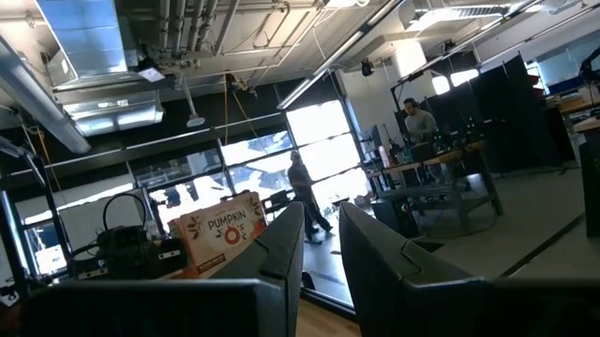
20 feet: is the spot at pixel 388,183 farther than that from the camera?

no

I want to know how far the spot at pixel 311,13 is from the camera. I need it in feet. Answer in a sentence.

I'd estimate 11.9 feet.

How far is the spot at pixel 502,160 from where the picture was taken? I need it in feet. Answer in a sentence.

The depth is 14.1 feet.

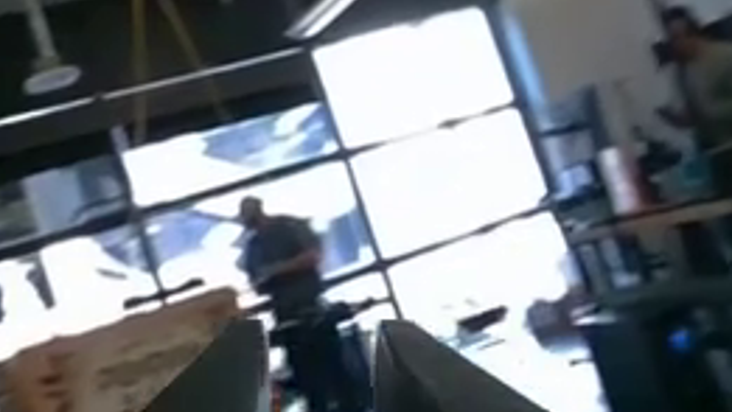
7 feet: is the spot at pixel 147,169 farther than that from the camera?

yes

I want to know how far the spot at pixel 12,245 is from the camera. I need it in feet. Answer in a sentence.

I'd estimate 14.3 feet.

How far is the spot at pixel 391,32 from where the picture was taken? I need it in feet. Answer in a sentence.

The depth is 17.4 feet.

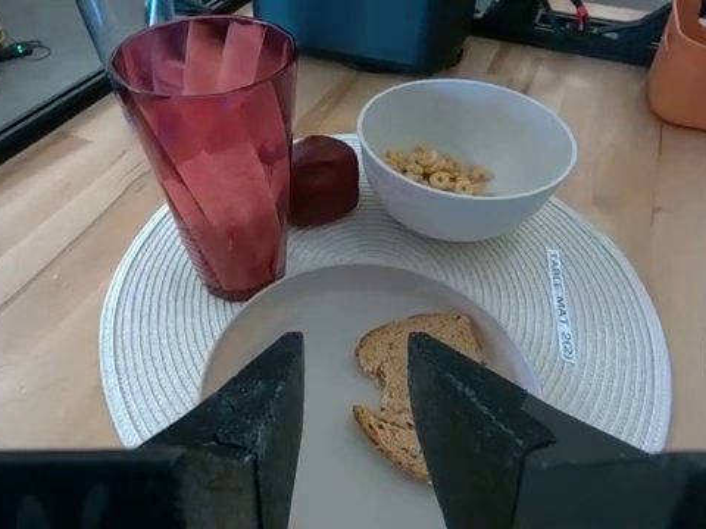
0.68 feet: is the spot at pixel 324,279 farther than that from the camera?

yes

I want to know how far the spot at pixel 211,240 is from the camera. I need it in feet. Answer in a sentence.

I'd estimate 0.9 feet.

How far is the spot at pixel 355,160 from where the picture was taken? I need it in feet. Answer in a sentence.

The depth is 1.2 feet.

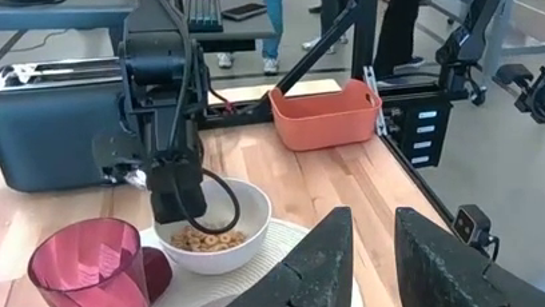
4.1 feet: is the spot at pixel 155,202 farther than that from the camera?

no

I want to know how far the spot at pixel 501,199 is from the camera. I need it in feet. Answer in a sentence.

I'd estimate 6.6 feet.

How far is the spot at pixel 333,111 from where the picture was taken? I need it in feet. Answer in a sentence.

The depth is 3.0 feet.

